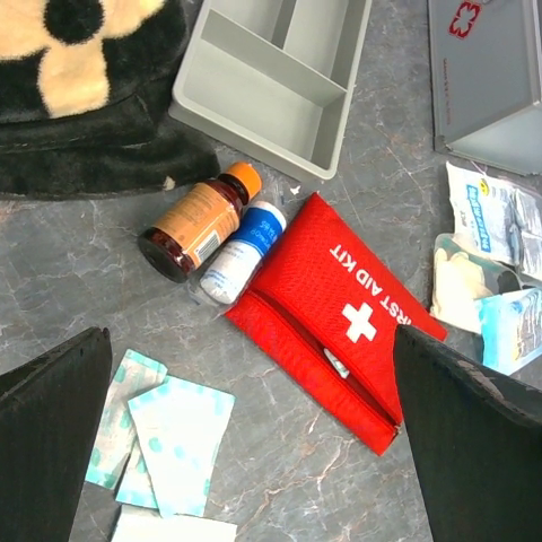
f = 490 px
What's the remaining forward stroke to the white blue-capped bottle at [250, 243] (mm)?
165 millimeters forward.
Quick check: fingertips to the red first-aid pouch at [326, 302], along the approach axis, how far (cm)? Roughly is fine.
Roughly 15 centimeters ahead of the tips.
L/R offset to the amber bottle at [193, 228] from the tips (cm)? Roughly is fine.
Should be 4 centimeters left.
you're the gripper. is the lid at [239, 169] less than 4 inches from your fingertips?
nope
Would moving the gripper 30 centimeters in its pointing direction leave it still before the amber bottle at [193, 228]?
nope
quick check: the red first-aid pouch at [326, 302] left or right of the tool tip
Right, as far as I can tell.
